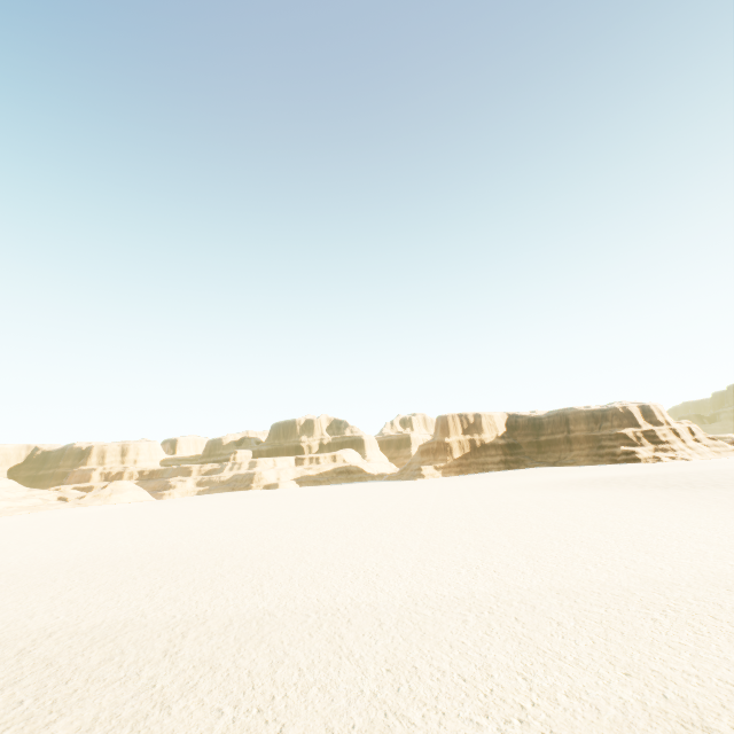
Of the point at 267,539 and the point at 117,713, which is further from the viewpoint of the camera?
the point at 267,539

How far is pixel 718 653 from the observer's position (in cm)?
599

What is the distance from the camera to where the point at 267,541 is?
19.8m

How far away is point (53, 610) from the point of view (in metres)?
11.0

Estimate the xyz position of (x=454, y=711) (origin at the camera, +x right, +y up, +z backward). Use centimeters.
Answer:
(122, -478, -509)

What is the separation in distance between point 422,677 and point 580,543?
11.0 m

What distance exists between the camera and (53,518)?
175 feet

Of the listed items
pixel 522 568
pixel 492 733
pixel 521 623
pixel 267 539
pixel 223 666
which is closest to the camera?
pixel 492 733

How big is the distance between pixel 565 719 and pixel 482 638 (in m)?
2.49

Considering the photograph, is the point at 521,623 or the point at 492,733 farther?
the point at 521,623

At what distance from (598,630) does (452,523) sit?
14.4 m

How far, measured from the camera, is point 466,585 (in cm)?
1026

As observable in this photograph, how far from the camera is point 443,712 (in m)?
5.09

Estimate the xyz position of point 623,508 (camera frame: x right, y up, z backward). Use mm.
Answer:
(14918, -8243, -21359)

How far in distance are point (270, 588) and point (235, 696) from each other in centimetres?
584

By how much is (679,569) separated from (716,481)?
31.5 m

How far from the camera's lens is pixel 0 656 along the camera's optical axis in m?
8.06

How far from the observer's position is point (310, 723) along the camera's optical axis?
510 cm

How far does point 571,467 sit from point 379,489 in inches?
1570

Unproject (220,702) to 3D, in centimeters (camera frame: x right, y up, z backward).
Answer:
(-229, -525, -574)

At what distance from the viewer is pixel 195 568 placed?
15.0 m

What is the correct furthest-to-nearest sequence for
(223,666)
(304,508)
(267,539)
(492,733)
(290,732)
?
1. (304,508)
2. (267,539)
3. (223,666)
4. (290,732)
5. (492,733)
